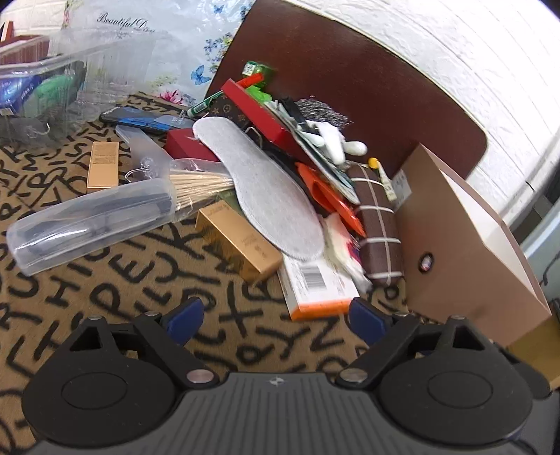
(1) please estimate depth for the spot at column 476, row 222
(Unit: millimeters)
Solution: Approx. 447mm.
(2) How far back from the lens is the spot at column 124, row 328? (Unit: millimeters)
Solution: Approx. 83mm.
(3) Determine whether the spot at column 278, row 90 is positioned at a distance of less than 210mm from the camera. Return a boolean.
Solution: False
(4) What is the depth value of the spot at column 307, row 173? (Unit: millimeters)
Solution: Approx. 244mm.
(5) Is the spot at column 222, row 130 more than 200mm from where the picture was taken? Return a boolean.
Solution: True
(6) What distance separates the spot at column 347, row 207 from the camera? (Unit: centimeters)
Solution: Approx. 22.6cm.
